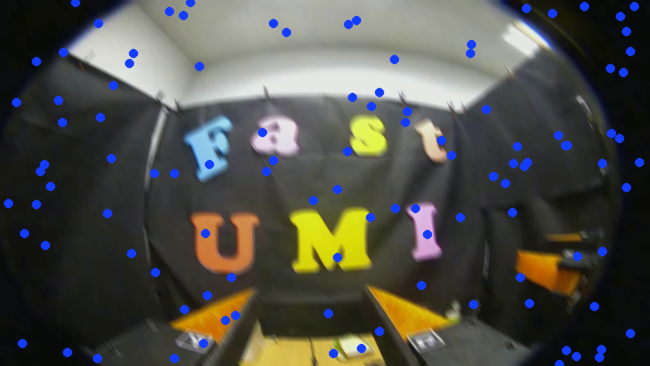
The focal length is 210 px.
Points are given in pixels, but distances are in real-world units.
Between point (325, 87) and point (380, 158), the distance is 921 millimetres.
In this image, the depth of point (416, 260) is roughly 814 millimetres.
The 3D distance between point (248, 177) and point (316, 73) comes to 1248 millimetres.
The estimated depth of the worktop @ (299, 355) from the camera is 479 millimetres.
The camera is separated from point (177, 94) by 1346 millimetres.
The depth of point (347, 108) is 1029 millimetres.
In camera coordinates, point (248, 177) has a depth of 858 millimetres.
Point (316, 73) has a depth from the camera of 1514 millimetres.
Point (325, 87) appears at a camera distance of 1465 millimetres.
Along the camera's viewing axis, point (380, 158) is 966 millimetres out.
